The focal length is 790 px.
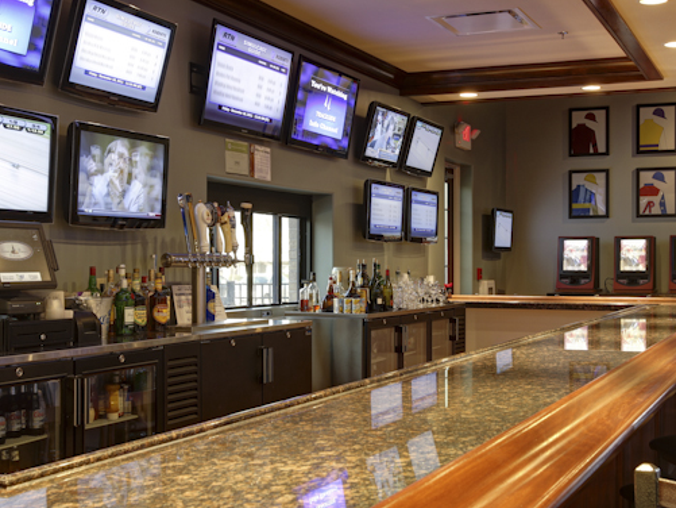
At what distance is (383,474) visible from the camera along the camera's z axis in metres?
1.16

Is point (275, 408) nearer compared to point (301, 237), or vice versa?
point (275, 408)

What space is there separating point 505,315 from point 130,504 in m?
5.90

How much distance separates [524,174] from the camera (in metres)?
9.64

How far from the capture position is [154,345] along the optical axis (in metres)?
3.43

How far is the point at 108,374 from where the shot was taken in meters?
3.27

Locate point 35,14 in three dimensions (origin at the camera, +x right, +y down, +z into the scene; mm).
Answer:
(-1258, -998, 3371)

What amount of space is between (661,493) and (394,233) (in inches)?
219

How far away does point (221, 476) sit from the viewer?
1193 mm

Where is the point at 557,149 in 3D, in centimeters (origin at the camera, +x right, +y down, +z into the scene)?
(265, -126, 948)

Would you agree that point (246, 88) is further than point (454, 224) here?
No

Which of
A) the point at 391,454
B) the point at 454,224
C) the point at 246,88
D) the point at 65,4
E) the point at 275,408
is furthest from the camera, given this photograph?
the point at 454,224

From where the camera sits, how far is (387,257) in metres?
6.75

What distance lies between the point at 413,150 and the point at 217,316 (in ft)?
10.0

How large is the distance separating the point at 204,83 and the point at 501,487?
379 centimetres

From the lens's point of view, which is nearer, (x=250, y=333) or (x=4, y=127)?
(x=4, y=127)

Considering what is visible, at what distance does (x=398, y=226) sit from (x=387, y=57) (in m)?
1.38

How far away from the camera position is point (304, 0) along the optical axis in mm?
4877

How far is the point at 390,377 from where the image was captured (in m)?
2.19

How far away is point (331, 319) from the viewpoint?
531 cm

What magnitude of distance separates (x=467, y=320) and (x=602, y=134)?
363 centimetres

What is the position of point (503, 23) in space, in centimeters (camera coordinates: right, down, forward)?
(111, -153, 527)

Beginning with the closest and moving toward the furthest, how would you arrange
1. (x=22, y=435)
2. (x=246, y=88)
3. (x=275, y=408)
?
(x=275, y=408)
(x=22, y=435)
(x=246, y=88)
